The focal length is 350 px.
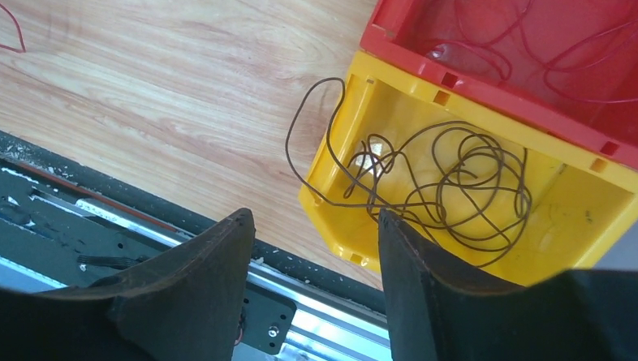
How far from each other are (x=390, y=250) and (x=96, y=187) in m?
0.354

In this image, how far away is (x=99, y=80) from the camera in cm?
31.1

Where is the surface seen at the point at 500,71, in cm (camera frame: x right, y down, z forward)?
(12.8, -7.6, 24.0)

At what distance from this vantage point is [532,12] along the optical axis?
22.6 centimetres

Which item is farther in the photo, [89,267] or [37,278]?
[37,278]

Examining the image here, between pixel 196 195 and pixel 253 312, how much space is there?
5.19 inches

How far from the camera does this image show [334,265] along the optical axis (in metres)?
0.325

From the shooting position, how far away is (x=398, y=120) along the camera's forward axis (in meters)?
0.265

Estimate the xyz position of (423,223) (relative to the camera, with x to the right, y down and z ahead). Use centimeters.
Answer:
(8.7, 3.6, 28.8)

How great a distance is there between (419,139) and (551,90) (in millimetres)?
95

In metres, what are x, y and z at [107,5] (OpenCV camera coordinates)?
(-0.174, -0.144, 0.286)

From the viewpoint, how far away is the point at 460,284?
7.2 cm

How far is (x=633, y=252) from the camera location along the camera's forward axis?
0.266 metres

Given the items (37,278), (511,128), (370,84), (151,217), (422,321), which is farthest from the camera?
(37,278)

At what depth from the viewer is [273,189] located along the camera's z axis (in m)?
0.311

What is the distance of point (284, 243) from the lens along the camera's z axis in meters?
0.328

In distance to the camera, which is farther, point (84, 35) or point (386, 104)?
point (84, 35)

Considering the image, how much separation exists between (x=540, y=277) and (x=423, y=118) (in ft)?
0.436

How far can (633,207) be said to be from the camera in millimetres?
180

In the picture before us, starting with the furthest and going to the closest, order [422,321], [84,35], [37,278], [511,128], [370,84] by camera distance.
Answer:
[37,278] > [84,35] > [370,84] > [511,128] > [422,321]

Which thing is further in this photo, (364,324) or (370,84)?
(364,324)

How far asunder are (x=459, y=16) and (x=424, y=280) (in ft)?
0.725

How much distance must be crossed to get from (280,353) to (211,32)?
0.318m
